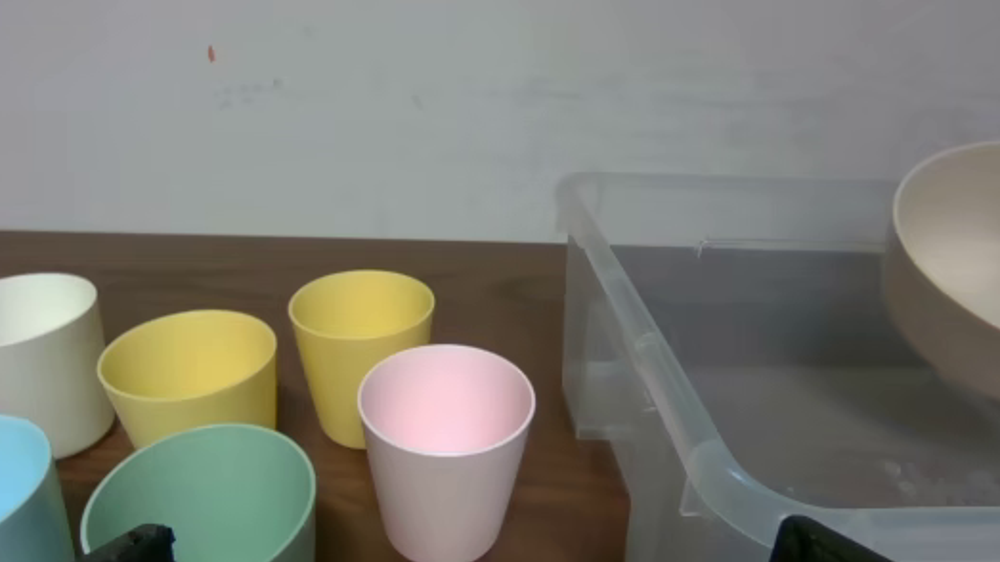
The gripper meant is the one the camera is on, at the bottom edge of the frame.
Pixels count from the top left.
Looking down the gripper's axis, the fingertips are behind the beige bowl at (978, 249) by 25.5 centimetres.
The horizontal offset in the image from the tool tip to the yellow bowl at (186, 367) is 14.2 centimetres left.
I need to move sideways to line up with the pink cup at (446, 392), and the move is 0.7 centimetres left.
